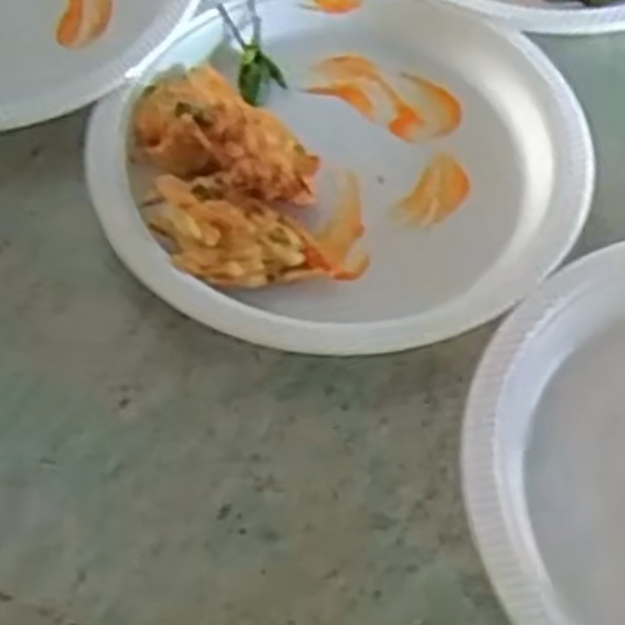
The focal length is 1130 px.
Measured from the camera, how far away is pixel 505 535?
389 millimetres

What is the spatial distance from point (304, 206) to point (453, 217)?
0.066m

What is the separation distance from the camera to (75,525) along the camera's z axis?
40.4 cm

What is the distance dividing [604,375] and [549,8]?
19.6cm

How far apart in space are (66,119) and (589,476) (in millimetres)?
273

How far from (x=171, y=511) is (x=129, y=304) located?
3.70 inches

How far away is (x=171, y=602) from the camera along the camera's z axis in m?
0.389

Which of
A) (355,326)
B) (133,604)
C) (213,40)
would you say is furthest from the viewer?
(213,40)

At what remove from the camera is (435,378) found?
0.440 m

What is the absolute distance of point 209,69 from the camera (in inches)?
20.12

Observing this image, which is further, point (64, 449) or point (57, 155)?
point (57, 155)

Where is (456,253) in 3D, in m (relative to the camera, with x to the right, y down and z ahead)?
(0.060, -0.025, 0.474)

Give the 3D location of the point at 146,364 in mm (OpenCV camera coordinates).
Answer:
(-65, 20, 443)

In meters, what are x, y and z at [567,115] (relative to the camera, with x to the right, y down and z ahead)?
(0.112, -0.087, 0.494)

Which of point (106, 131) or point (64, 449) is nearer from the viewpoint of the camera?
point (64, 449)

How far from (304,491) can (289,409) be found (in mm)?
33

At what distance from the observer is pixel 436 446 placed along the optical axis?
0.425 meters

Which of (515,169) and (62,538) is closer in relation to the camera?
(62,538)

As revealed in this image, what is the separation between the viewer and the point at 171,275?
1.450 feet

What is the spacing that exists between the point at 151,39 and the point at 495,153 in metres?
0.168

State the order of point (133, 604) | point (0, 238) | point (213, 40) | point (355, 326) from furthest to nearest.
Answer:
1. point (213, 40)
2. point (0, 238)
3. point (355, 326)
4. point (133, 604)

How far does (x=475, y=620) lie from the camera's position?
391 mm

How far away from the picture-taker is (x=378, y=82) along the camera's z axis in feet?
1.741
